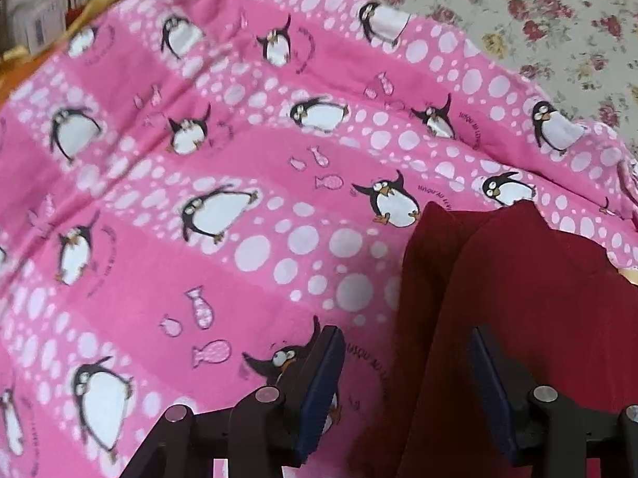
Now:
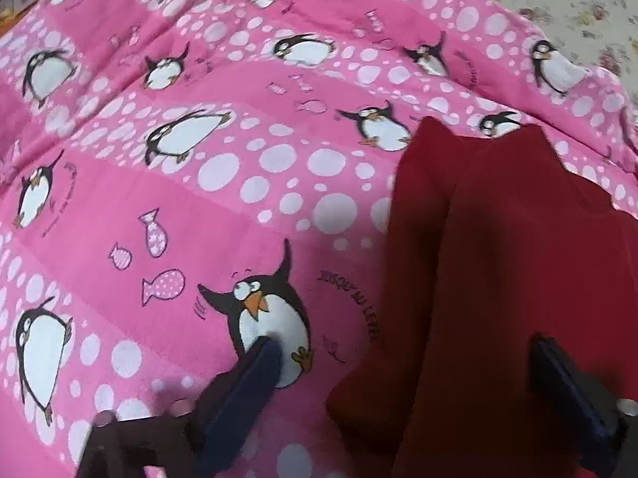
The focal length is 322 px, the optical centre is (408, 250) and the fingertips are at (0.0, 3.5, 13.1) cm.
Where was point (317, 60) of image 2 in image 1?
[332, 126]
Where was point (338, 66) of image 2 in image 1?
[352, 131]
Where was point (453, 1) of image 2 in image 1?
[458, 63]
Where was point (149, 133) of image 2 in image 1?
[183, 205]
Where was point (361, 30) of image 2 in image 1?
[373, 91]
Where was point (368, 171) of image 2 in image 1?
[382, 250]
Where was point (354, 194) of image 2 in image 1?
[370, 273]
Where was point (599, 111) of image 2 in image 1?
[597, 165]
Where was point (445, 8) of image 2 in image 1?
[451, 70]
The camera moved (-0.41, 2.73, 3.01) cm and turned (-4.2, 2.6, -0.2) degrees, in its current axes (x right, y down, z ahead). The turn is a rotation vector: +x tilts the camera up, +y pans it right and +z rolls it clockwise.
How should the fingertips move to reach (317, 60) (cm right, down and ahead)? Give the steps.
In image 1: (332, 126)
Lens distortion: too large to triangulate
Estimated depth ≈ 23.0 cm
Right of the camera ≈ -7.6 cm
Down from the camera ≈ -16.1 cm
From the fingertips = (right, down, depth) - fingertips = (-7.6, -16.1, 23.0) - (0.0, 3.5, 13.1) = (-7.6, -19.6, 9.9) cm
Between the fingers? no
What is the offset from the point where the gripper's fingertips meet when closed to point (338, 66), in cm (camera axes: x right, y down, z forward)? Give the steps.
In image 1: (352, 131)
Lens distortion: too large to triangulate
Estimated depth ≈ 23.3 cm
Right of the camera ≈ -5.8 cm
Down from the camera ≈ -15.4 cm
From the fingertips = (right, down, depth) - fingertips = (-5.8, -15.4, 23.3) - (0.0, 3.5, 13.1) = (-5.8, -18.9, 10.2) cm
Between the fingers? no
